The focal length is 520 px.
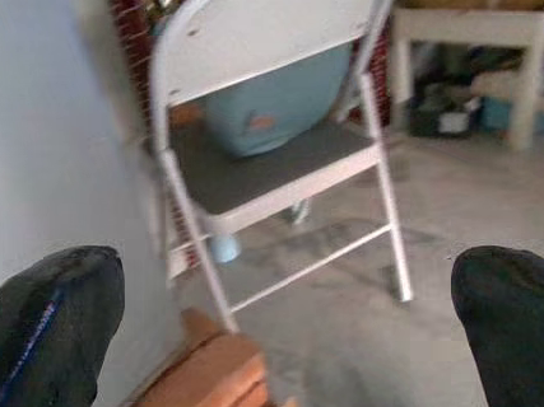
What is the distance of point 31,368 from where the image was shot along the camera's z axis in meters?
0.06

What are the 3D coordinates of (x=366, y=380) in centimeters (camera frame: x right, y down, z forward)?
(17.7, 33.4, 95.8)

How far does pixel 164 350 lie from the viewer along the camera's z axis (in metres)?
0.79

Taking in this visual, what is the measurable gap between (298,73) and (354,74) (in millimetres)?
138

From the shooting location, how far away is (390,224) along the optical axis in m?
1.05

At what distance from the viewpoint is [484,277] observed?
92 mm

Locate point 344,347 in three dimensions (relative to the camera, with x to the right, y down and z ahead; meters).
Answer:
(0.146, 0.292, 1.031)

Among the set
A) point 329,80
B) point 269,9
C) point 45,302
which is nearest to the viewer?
point 45,302

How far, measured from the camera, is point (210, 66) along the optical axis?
728 millimetres

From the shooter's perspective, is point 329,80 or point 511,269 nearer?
point 511,269

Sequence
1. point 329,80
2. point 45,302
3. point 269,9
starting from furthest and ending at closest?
point 329,80
point 269,9
point 45,302

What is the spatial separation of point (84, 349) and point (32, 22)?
53.1 centimetres

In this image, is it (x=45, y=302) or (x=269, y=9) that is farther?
(x=269, y=9)

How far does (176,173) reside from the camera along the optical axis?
815 millimetres

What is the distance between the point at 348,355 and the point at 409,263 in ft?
1.03

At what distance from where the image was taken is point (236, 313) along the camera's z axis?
3.798 ft

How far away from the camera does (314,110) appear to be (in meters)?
0.97

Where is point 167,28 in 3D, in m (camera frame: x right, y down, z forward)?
(-0.128, -0.214, 0.635)

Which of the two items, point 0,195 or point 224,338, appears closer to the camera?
point 0,195

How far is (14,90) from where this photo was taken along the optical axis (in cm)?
51.8

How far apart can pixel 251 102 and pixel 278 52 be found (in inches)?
3.65

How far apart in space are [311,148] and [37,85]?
532mm

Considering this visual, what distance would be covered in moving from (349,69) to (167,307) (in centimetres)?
53.0
